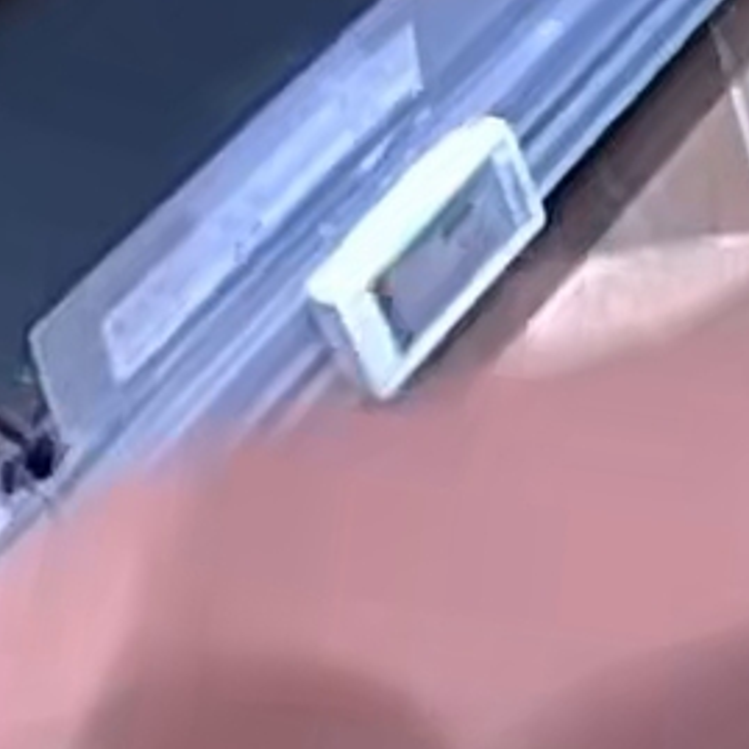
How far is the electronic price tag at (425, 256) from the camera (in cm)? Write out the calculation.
Edges: (520, 147), (335, 354)
Actual size ≈ 6.9 cm
Apparent size = √((520 − 335)² + (354 − 147)²) = 278 px
Focal length ≈ 2230 px
Depth = focal length × actual size / apparent size = 2230 × 6.9 / 278 = 55.3 cm
